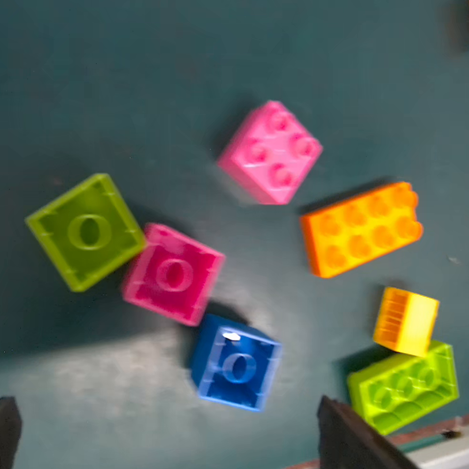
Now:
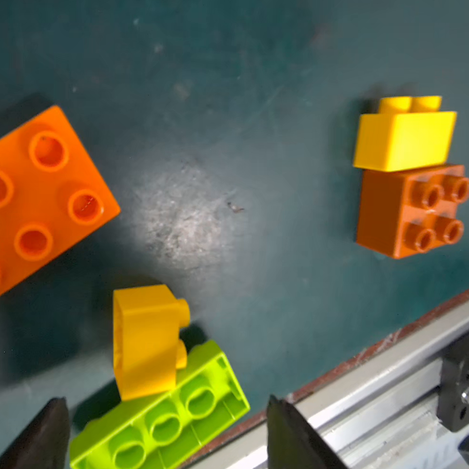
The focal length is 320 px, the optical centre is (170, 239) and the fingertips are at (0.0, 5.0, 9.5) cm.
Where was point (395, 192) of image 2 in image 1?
out of view
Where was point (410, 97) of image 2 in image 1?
out of view
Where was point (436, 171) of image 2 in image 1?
out of view
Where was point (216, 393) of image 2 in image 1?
[435, 376]
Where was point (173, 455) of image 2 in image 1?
[407, 412]
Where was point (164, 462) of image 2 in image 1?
[400, 415]
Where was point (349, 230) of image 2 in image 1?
out of view
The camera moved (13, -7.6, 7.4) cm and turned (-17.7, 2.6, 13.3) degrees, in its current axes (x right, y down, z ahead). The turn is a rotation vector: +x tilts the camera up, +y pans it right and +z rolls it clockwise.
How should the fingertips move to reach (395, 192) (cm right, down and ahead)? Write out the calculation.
Match in image 1: out of view, so can't triangulate
Estimated depth ≈ 12.0 cm
Right of the camera ≈ 8.5 cm
Down from the camera ≈ -1.6 cm
Offset = (right, down, depth) − fingertips = (8.5, -1.6, 12.0) − (0.0, 5.0, 9.5) = (8.5, -6.6, 2.5) cm
Would the fingertips close on that exact spot? no
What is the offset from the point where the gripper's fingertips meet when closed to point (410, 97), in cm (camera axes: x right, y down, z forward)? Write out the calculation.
Match in image 1: out of view, so can't triangulate
Estimated depth ≈ 11.6 cm
Right of the camera ≈ 8.8 cm
Down from the camera ≈ -4.8 cm
Offset = (right, down, depth) − fingertips = (8.8, -4.8, 11.6) − (0.0, 5.0, 9.5) = (8.8, -9.8, 2.1) cm
Would the fingertips close on that exact spot? no
